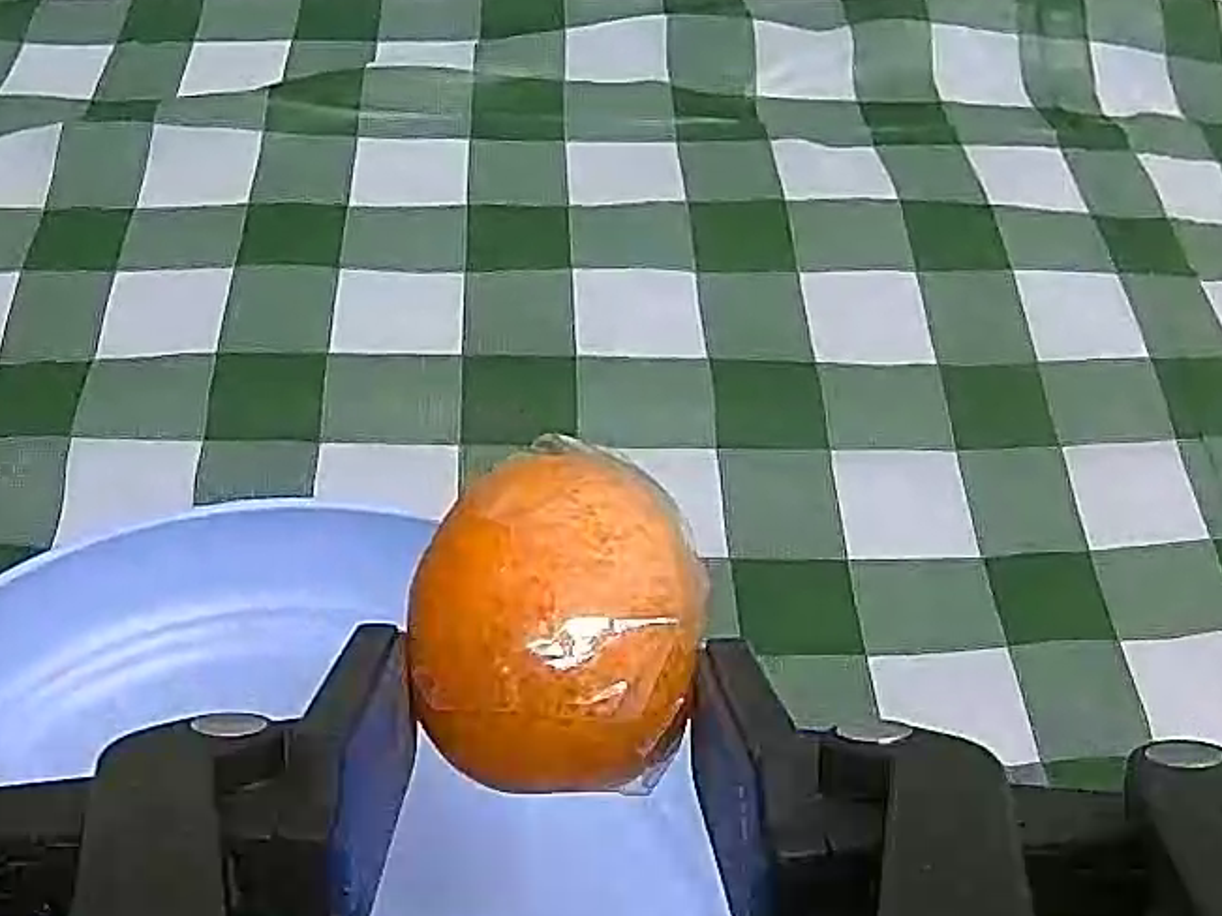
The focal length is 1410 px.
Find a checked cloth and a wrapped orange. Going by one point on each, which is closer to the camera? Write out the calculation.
Checked cloth: at (945, 132), depth ≈ 42.5 cm
Wrapped orange: at (554, 648), depth ≈ 13.6 cm
Comparison: 13.6 < 42.5
Closer to the camera: wrapped orange
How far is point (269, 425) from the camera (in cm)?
33.3
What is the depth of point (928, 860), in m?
0.08
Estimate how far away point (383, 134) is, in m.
0.41
